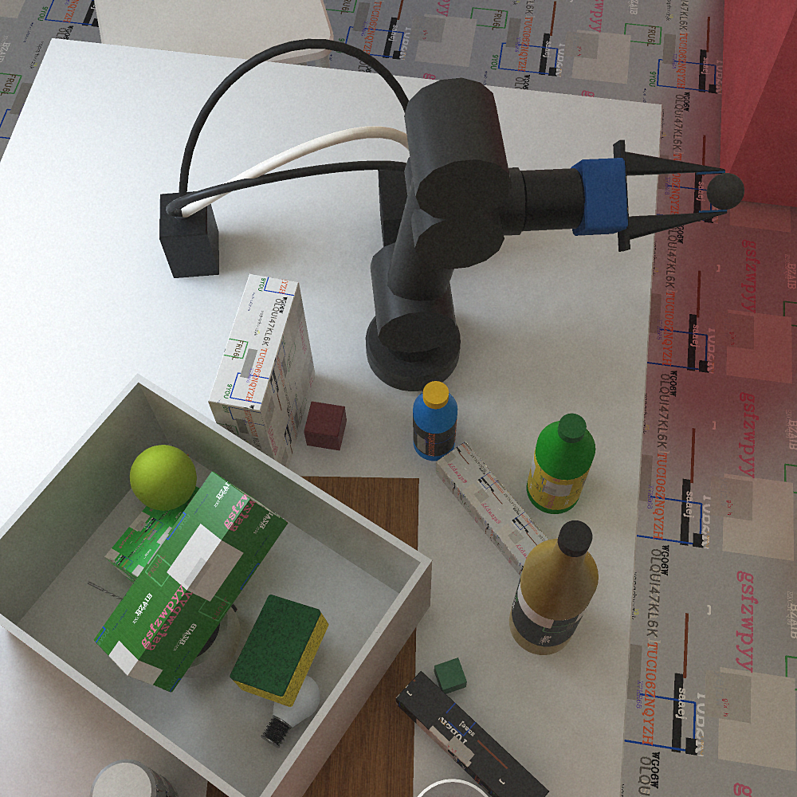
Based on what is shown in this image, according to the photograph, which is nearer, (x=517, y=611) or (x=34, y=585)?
(x=517, y=611)

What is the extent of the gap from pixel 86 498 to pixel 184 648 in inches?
9.71

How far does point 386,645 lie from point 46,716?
40.5cm

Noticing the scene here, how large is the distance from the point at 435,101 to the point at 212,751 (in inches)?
29.02

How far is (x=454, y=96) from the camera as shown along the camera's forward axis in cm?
102.8

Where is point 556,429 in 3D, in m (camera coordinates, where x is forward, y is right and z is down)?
(1.178, 0.176, 0.034)

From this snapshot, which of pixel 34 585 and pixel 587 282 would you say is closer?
pixel 34 585

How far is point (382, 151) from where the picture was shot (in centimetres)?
156.2

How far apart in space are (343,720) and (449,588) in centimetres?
20.9

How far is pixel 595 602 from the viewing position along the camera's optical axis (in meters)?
1.250

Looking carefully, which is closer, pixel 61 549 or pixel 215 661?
pixel 215 661

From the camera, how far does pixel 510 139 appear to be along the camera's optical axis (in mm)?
1569

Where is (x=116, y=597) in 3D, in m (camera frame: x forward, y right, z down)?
(1.256, -0.334, 0.236)

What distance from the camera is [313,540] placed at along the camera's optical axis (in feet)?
4.221

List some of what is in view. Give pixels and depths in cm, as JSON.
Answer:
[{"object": "bottle", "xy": [434, 422], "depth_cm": 124.5}, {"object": "box", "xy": [265, 369], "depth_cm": 115.0}]

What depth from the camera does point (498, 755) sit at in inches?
44.82

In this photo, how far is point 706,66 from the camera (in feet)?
8.557

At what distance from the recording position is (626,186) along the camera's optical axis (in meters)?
1.126
